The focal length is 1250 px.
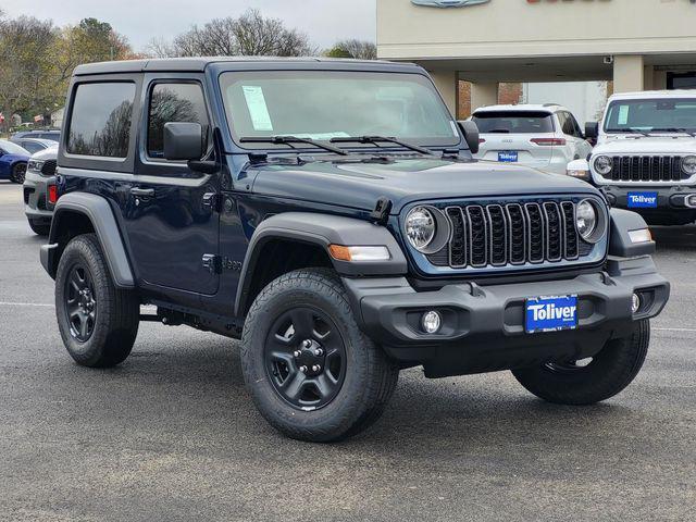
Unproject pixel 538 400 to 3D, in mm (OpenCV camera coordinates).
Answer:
(1057, 774, 6934)

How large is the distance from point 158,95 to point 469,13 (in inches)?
1116

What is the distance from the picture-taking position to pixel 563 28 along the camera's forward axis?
34.0 meters

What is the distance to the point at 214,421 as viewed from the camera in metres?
6.46

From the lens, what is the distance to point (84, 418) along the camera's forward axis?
6559 millimetres

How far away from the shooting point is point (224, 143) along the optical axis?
6.58 metres

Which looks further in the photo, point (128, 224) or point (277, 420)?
point (128, 224)

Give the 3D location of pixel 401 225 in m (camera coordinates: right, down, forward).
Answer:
(0.24, -0.16, 5.55)

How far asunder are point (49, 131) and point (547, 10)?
28040 millimetres

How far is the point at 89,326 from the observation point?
7812 millimetres

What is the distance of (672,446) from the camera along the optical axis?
5895 mm

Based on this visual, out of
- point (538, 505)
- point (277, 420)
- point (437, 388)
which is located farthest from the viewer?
point (437, 388)

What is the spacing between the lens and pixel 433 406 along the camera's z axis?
22.2 ft

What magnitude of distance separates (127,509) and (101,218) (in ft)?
9.19

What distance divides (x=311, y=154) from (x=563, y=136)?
44.5ft

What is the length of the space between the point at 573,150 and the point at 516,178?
14.4 m

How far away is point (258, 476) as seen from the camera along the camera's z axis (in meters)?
5.39

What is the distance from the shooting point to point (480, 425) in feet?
20.7

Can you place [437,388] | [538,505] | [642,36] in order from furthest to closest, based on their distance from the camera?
[642,36], [437,388], [538,505]

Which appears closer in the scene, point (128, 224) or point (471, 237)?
point (471, 237)

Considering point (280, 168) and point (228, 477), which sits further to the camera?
point (280, 168)

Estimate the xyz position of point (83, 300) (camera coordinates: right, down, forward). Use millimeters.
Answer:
(-1659, 249, 7844)

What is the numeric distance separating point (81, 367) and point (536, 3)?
2813 centimetres
